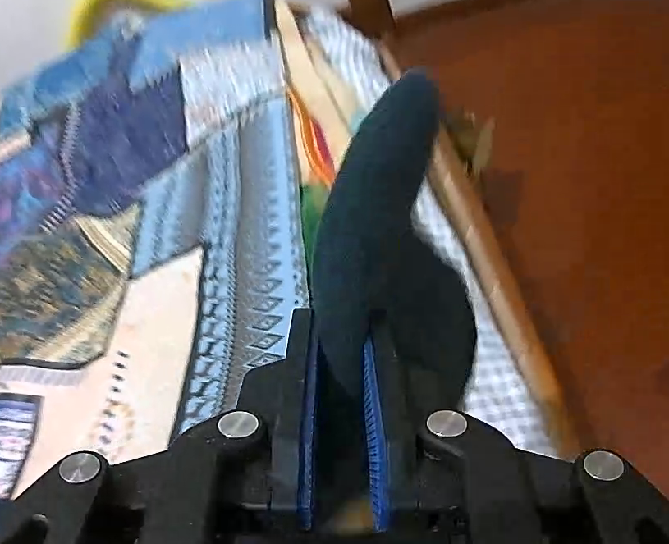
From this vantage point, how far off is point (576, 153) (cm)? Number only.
102.5

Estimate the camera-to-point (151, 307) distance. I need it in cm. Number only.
39.8

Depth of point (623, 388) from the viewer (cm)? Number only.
74.3

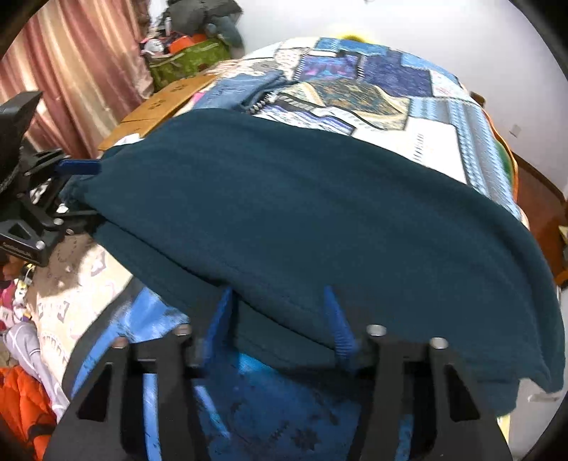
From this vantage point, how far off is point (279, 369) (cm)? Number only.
9.0

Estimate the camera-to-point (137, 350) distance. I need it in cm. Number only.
6.2

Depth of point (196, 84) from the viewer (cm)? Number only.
69.0

